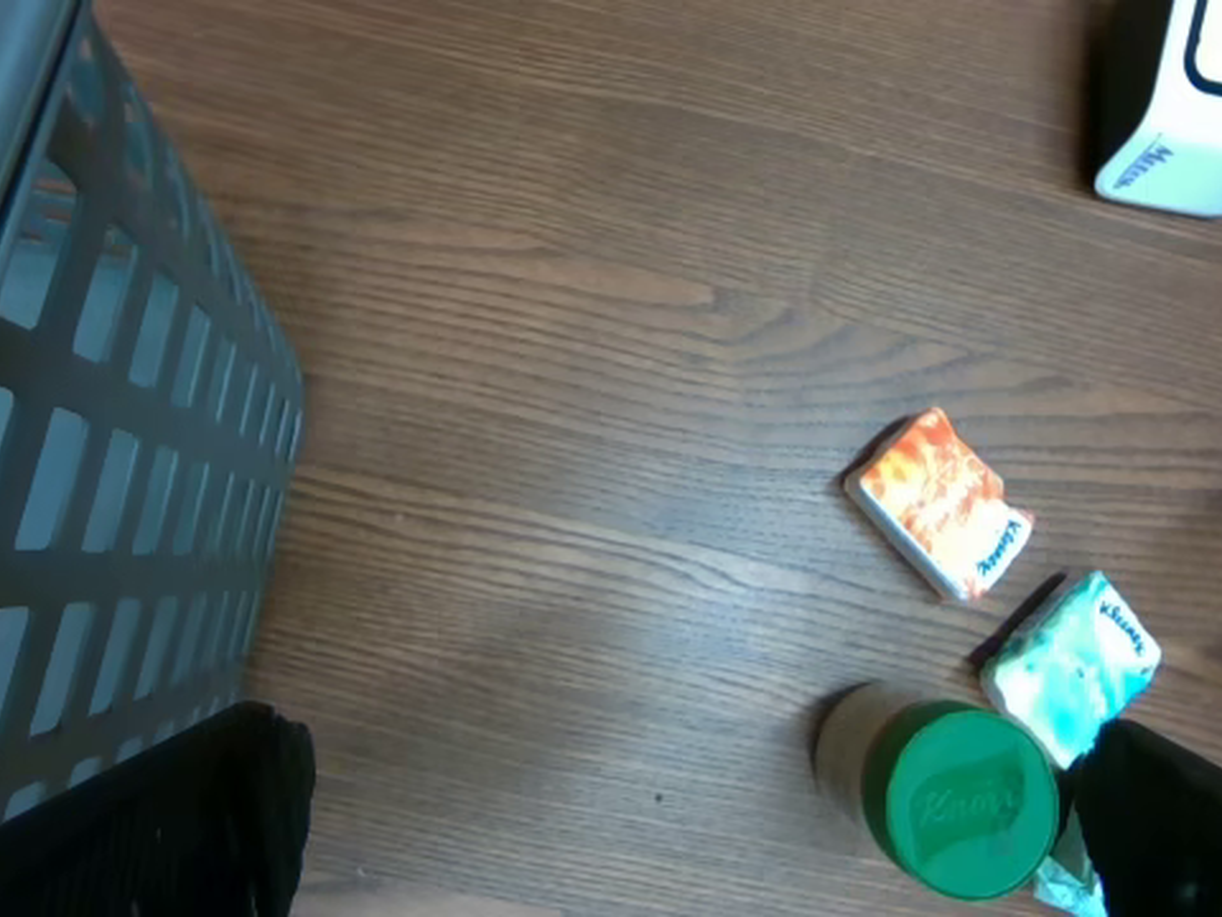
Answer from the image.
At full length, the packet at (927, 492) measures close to 0.078 meters.
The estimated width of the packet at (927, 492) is 0.055 meters.
